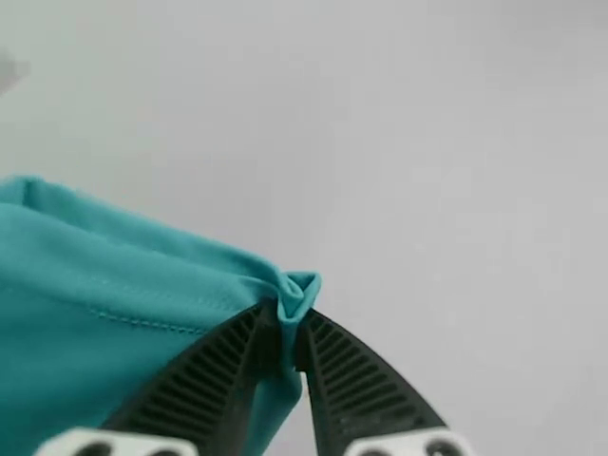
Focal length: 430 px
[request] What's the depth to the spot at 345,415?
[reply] 3.3 inches.
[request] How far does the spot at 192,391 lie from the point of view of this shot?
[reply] 3.5 inches.
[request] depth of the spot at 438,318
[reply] 12.8 inches.
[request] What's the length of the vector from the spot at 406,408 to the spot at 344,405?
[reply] 0.5 inches.
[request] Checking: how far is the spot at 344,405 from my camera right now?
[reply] 3.4 inches.
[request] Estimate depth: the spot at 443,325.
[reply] 12.7 inches.
